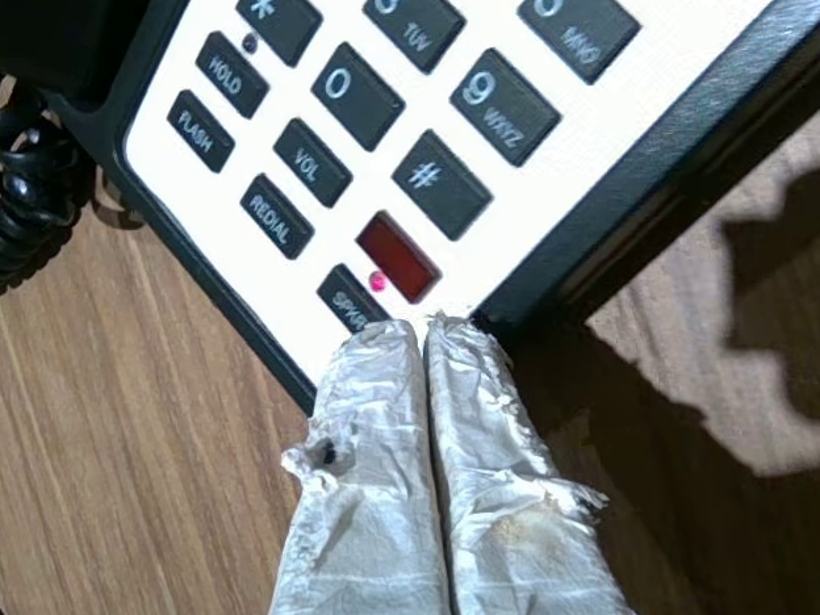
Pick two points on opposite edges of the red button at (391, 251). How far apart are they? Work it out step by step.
Actual span ≈ 1.5 cm
Opposite edges: (366, 225), (428, 290)
Span in the image = √((428 − 366)² + (290 − 225)²) = 90 px
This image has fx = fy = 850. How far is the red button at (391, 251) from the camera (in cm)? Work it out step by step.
Depth = focal length × actual span / span in the image = 850 × 1.5 / 90 = 14.2 cm
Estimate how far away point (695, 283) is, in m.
0.15
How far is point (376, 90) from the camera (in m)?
0.13
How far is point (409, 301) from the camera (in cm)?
14.0
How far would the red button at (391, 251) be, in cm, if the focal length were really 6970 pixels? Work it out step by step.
Depth = focal length × actual span / span in the image = 6970 × 1.5 / 90 = 116.2 cm
